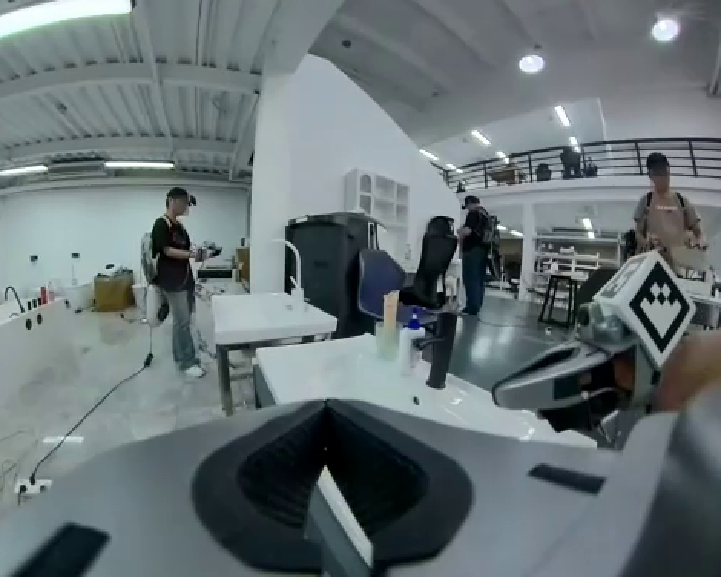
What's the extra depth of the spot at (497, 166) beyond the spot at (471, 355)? Approximately 3.79 metres.
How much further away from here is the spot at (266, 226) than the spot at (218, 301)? That's about 0.52 metres.
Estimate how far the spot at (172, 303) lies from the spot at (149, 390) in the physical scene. Around 0.74 metres.
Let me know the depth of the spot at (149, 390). Looks like 1.20 metres.
